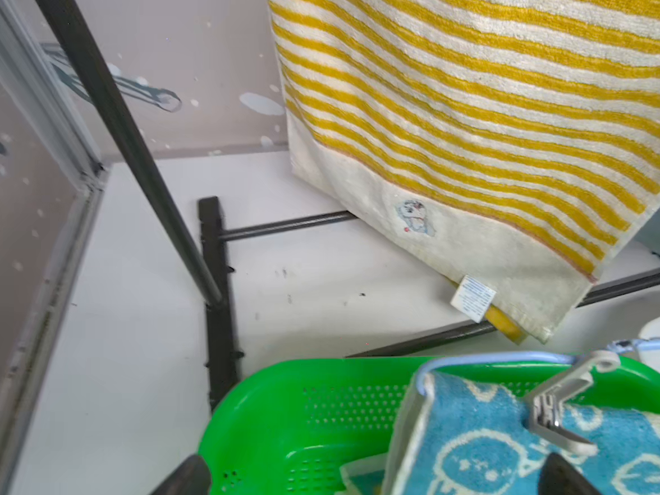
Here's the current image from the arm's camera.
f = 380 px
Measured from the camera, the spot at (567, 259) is 30.2 cm away.
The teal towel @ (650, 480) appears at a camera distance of 17.5 cm.
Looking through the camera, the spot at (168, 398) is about 38.3 cm away.
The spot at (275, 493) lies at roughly 32.2 cm from the camera.
